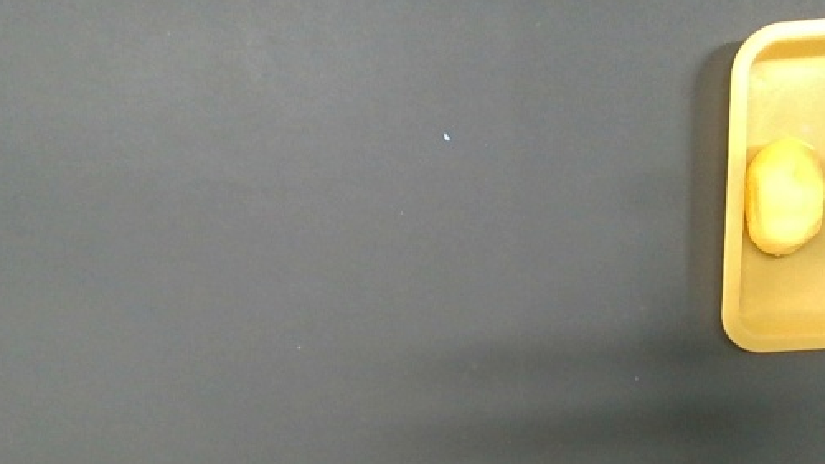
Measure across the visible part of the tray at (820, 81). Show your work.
True size ≈ 26.0 cm
Edge pixels: (814, 20), (814, 347)
Apparent size = 347 − 20 = 327 px
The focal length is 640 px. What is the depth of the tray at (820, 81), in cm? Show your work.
Distance from the camera = focal length × true size / apparent size = 640 × 26.0 / 327 = 50.9 cm
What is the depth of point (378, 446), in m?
0.600
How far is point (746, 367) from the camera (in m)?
0.571
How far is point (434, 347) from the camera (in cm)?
57.9
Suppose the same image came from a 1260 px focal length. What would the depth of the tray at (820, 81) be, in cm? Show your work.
Distance from the camera = focal length × true size / apparent size = 1260 × 26.0 / 327 = 100.2 cm
